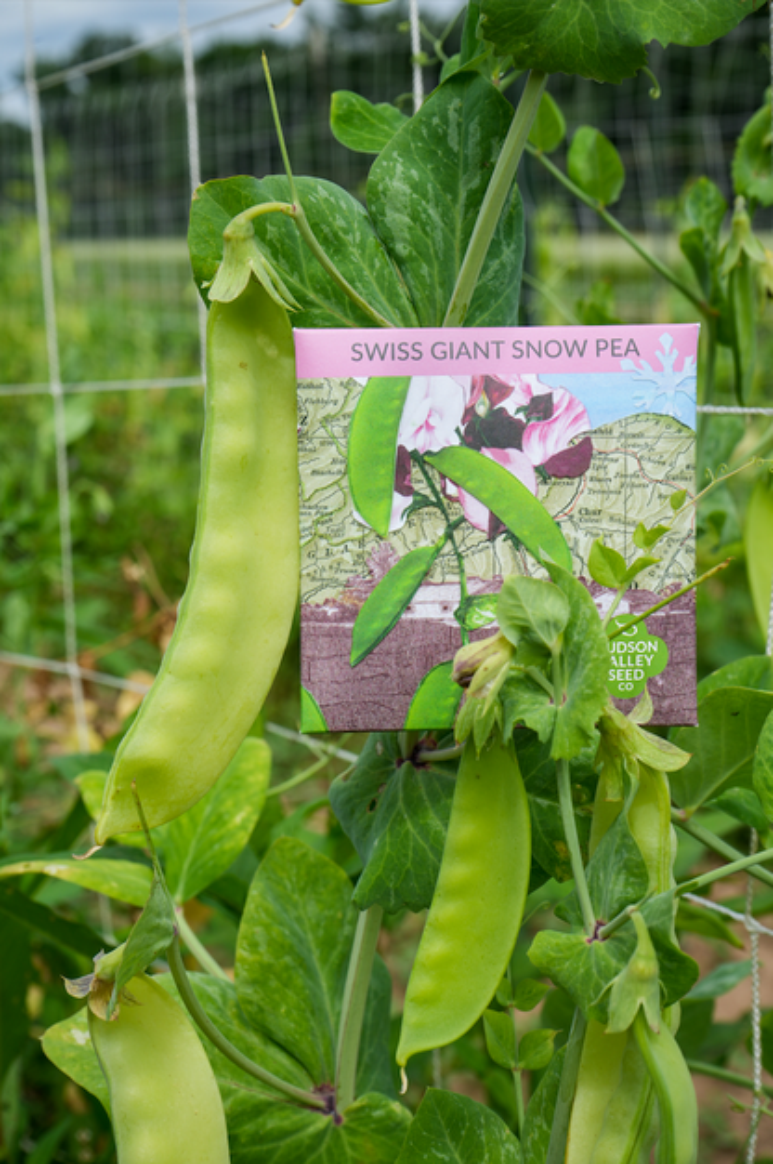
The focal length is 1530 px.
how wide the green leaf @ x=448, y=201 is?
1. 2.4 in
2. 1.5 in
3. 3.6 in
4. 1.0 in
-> 2
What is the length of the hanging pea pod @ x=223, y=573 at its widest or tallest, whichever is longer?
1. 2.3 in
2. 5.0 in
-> 2
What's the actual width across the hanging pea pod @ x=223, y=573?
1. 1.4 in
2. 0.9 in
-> 2
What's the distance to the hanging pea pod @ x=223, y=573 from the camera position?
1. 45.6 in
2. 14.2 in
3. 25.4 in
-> 2
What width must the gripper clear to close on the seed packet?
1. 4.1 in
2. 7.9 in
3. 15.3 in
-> 1
